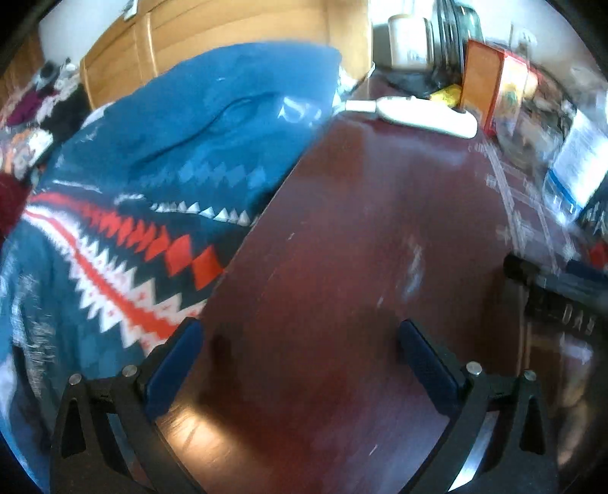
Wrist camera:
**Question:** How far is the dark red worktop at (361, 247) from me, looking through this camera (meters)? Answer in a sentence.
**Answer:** Looking through the camera, the dark red worktop at (361, 247) is about 0.134 meters away.

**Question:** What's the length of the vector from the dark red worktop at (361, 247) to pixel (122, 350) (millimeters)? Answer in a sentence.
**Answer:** A string stretched from the dark red worktop at (361, 247) to pixel (122, 350) would measure 207 millimeters.

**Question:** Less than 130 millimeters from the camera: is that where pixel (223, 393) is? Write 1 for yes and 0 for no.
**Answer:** 1

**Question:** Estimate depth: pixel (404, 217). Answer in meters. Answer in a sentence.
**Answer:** Measured from the camera, pixel (404, 217) is 0.146 meters away.

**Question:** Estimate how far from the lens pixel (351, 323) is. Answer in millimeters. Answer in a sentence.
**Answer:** Looking through the camera, pixel (351, 323) is about 111 millimeters away.

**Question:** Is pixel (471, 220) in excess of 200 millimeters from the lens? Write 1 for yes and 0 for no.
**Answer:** 0

